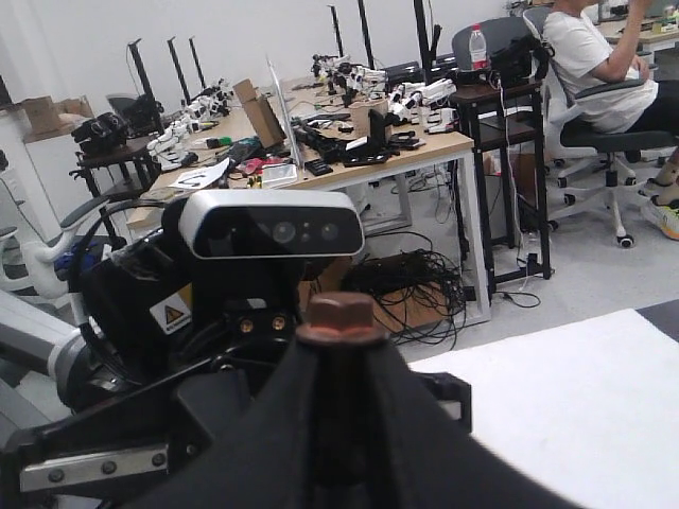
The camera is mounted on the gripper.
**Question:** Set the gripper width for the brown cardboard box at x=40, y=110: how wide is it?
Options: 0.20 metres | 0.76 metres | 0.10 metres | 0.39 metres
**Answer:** 0.20 metres

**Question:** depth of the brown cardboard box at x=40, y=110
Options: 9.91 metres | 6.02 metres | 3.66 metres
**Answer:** 3.66 metres

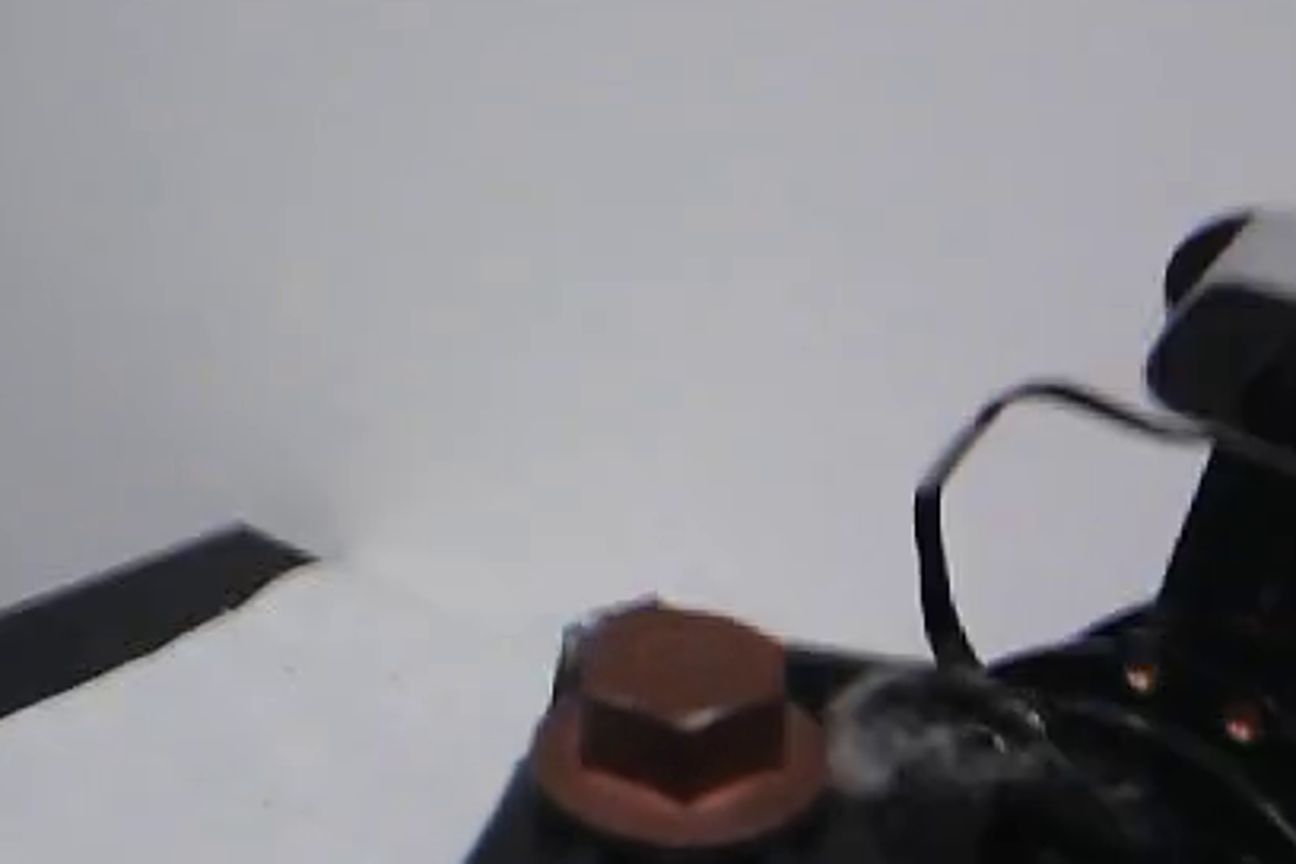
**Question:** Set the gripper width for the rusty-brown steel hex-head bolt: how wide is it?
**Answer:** 0.02 metres.

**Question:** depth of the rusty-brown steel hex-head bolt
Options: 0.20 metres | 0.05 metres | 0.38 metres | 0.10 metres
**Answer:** 0.10 metres

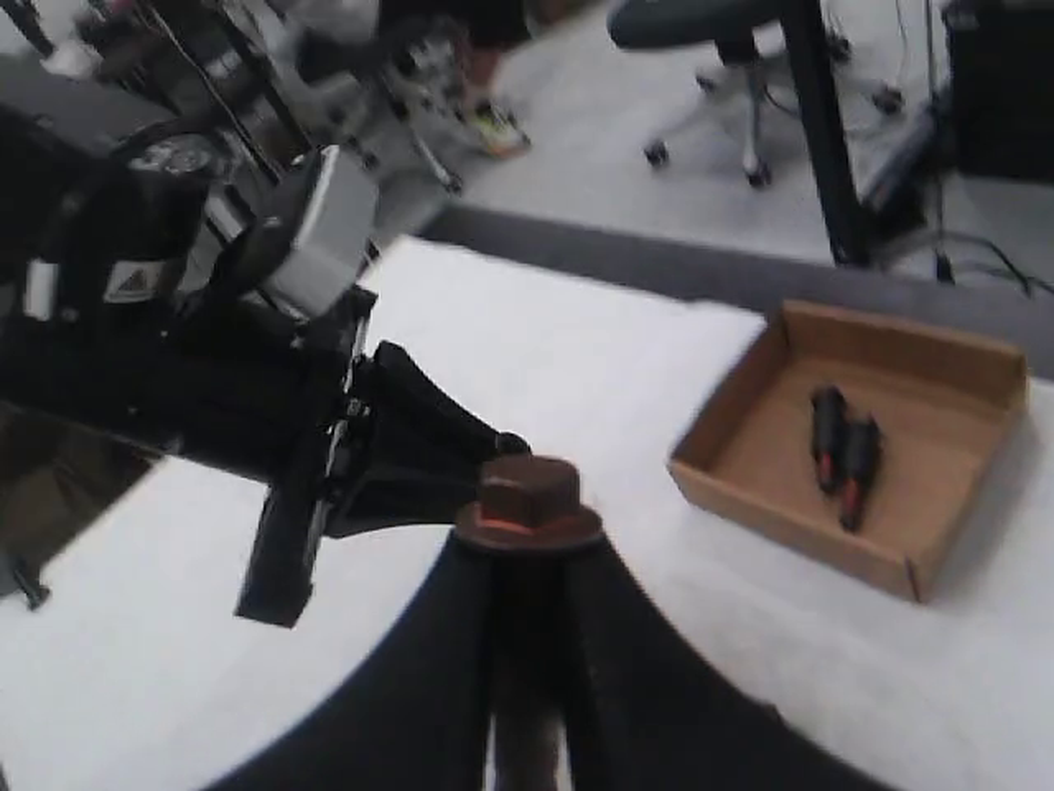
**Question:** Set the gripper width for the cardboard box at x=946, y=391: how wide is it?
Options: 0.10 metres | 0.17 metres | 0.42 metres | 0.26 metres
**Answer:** 0.17 metres

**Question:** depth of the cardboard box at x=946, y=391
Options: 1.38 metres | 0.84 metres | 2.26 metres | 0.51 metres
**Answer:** 0.51 metres

